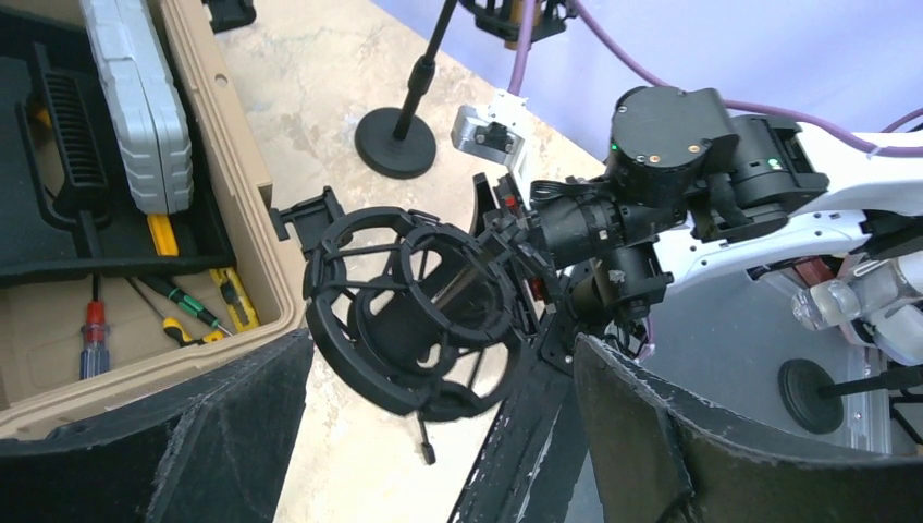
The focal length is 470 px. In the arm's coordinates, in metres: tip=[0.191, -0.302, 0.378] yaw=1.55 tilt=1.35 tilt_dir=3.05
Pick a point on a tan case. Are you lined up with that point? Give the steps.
Tan case: pixel (46, 398)
Spot straight below the gripper: (337, 460)
Error right in the picture ≈ -0.176 m
Error up in the picture ≈ 0.008 m
Picture right, in the arm's axes = (cos(yaw), sin(yaw)) = (cos(1.55), sin(1.55)) = (0.021, 1.000)
Picture up, in the arm's axes = (-sin(yaw), cos(yaw)) = (-1.000, 0.021)
Move = error right × picture right + error up × picture up = -0.176 × (0.021, 1.000) + 0.008 × (-1.000, 0.021) = (-0.012, -0.176) m
New position = tip + move = (0.191, -0.302) + (-0.012, -0.176) = (0.179, -0.478) m
Length of the move = √((-0.012)² + (-0.176)²) = 0.176 m
Lined up (within 0.02 m)? 0.176 ≥ 0.02, so no
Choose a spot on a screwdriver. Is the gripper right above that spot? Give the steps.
Screwdriver: pixel (161, 283)
Spot straight below the gripper: (337, 460)
Error right in the picture ≈ -0.187 m
Error up in the picture ≈ 0.145 m
Picture right, in the arm's axes = (cos(yaw), sin(yaw)) = (cos(1.55), sin(1.55)) = (0.021, 1.000)
Picture up, in the arm's axes = (-sin(yaw), cos(yaw)) = (-1.000, 0.021)
Move = error right × picture right + error up × picture up = -0.187 × (0.021, 1.000) + 0.145 × (-1.000, 0.021) = (-0.149, -0.184) m
New position = tip + move = (0.191, -0.302) + (-0.149, -0.184) = (0.042, -0.486) m
Length of the move = √((-0.149)² + (-0.184)²) = 0.237 m
Lined up (within 0.02 m)? 0.237 ≥ 0.02, so no
